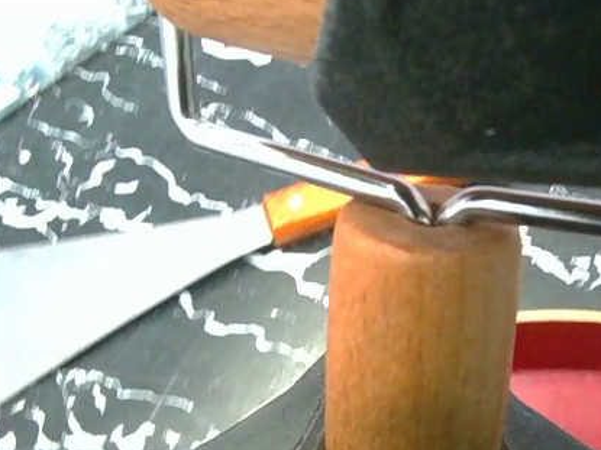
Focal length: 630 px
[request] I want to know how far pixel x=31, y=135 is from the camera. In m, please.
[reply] About 0.368 m.
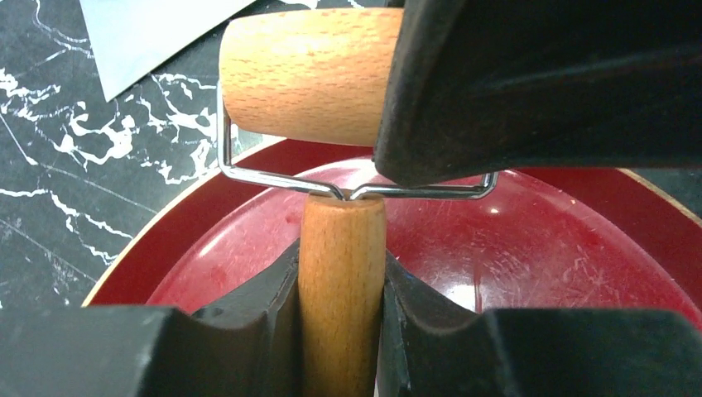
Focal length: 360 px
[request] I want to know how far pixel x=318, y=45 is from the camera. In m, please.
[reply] About 0.070 m.
